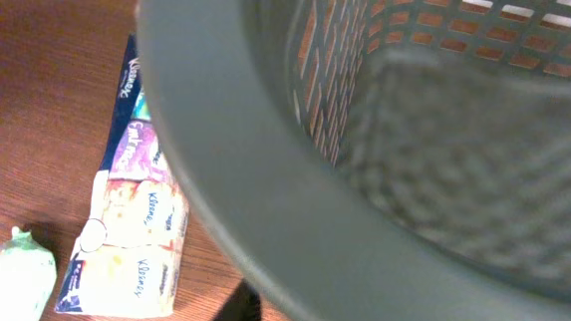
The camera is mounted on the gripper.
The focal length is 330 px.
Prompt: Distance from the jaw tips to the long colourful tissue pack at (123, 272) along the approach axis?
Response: Approx. 12.1cm

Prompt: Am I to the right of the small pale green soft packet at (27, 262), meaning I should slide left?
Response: Yes

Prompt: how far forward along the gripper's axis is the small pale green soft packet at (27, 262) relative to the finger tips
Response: Approx. 13.9cm

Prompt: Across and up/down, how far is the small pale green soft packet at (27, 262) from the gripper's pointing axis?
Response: 24.4cm to the left / 10.8cm down

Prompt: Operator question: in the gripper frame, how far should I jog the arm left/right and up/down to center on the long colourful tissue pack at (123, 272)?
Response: 15.2cm to the left / 10.2cm down

